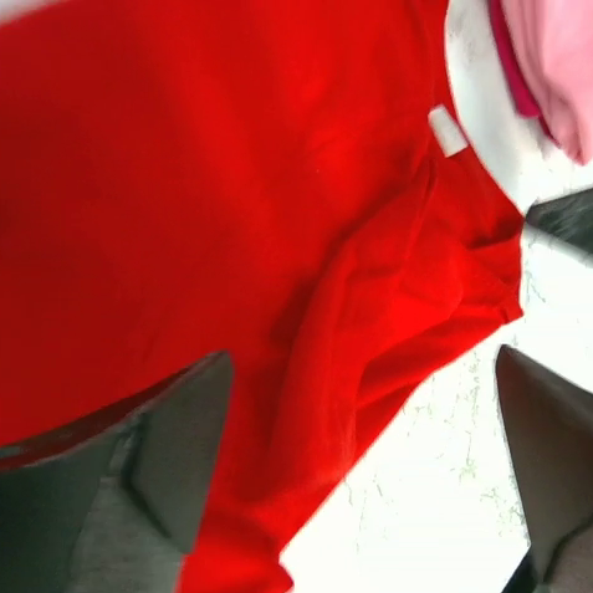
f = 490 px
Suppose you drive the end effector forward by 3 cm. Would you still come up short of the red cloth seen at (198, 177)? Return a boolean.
true
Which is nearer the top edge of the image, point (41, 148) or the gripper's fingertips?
point (41, 148)
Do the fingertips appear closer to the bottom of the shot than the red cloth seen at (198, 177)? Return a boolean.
true
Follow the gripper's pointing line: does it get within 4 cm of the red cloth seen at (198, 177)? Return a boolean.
false
